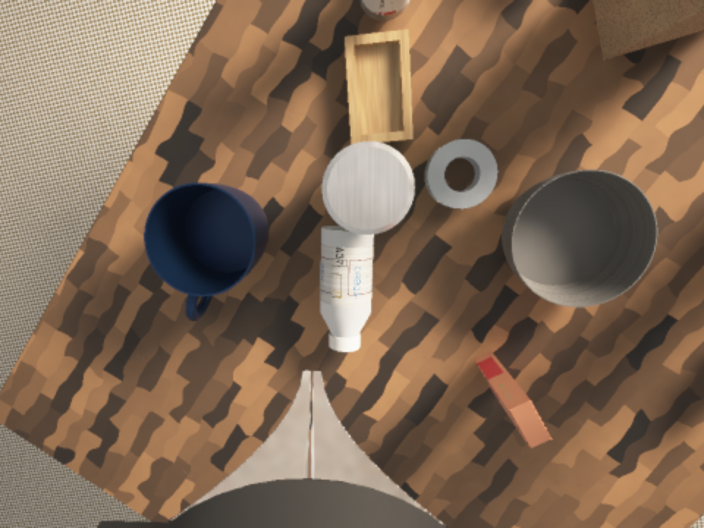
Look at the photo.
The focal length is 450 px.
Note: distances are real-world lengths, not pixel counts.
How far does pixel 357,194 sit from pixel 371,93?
~14.6 centimeters

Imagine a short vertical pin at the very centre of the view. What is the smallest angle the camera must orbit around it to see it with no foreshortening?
~80 degrees

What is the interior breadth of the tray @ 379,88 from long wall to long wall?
~4.0 centimeters

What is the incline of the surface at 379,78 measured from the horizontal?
~0 degrees

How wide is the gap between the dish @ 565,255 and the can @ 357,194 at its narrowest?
~9.7 centimeters

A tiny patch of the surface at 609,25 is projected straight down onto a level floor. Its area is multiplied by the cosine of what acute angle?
~90 degrees

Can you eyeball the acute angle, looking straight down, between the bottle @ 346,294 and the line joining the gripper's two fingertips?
~89 degrees

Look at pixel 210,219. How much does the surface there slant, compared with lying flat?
~0 degrees

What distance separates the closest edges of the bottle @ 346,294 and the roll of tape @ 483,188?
~6.2 centimeters

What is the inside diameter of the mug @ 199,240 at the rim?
~9.2 centimeters

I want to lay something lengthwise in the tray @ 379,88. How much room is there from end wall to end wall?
~7.7 centimeters

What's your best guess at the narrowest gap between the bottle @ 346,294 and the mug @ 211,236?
~5.2 centimeters

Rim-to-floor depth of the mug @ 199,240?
~7.7 centimeters

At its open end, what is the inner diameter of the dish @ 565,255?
~11.5 centimeters

